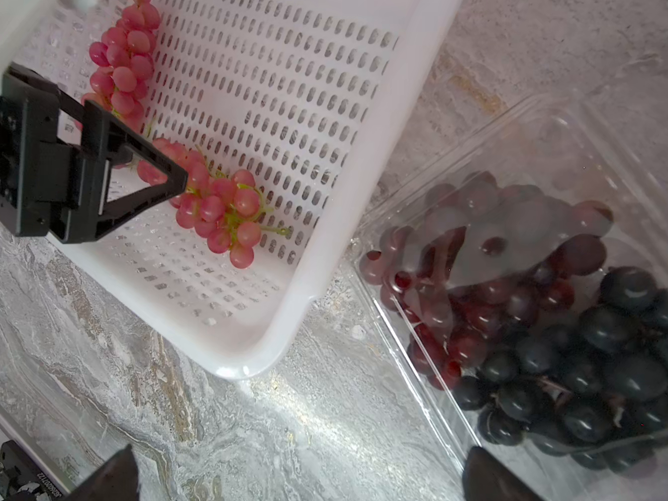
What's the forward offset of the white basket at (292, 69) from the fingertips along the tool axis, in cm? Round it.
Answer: approx. 24 cm
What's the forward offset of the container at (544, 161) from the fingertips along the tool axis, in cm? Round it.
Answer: approx. 15 cm
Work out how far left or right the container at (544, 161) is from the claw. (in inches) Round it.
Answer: right 6 in
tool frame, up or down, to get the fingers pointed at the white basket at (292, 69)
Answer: up
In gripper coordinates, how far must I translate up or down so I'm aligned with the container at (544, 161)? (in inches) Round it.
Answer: up 2 in
